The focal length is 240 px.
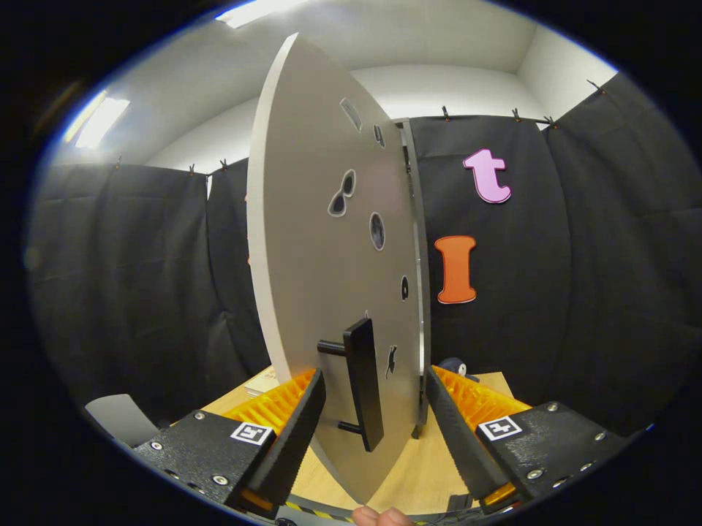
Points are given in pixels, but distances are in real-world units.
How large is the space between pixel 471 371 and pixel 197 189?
5.919ft

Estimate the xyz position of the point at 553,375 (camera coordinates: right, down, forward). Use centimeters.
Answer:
(91.4, 58.3, 67.3)

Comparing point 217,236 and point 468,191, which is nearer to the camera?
point 468,191

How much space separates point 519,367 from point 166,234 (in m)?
1.86

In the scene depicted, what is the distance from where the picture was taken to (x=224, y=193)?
1.16 meters

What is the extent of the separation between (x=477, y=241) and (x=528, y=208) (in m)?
0.28

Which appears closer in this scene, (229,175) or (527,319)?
(527,319)

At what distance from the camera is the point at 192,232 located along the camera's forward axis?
1107 millimetres

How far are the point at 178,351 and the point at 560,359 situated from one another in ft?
6.00

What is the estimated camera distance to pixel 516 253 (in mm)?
765

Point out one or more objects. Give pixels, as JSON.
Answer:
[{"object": "light wooden table", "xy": [420, 467]}, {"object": "white shoe cabinet door", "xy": [311, 241]}]

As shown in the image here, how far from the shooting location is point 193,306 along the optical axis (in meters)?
1.04

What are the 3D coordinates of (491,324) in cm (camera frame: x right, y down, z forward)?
(55.2, 27.5, 80.5)

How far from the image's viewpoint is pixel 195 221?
1.13m

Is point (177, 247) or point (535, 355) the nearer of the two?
point (535, 355)

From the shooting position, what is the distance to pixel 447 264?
86.4 centimetres

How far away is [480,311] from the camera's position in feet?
2.69

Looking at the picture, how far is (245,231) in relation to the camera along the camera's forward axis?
1.10 m
